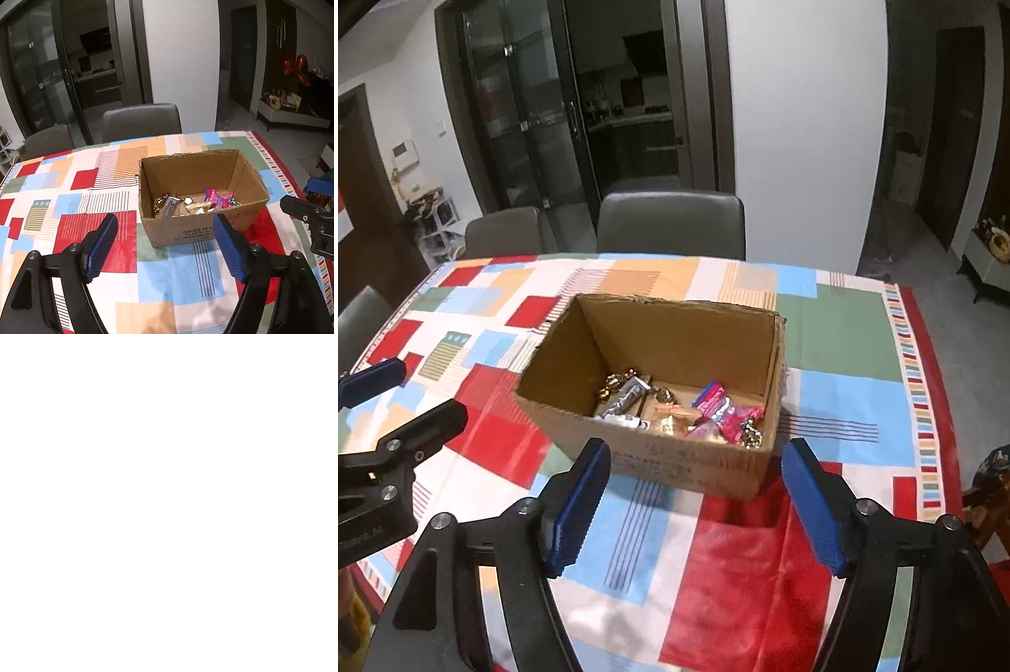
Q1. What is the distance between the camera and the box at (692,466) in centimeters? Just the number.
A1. 25.4

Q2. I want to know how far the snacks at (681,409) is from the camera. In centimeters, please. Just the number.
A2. 37.1

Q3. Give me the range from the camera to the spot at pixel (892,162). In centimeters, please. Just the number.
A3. 227.5

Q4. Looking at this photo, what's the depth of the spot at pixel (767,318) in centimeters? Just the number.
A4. 30.4

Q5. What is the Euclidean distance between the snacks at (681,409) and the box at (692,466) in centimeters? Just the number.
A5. 11.9

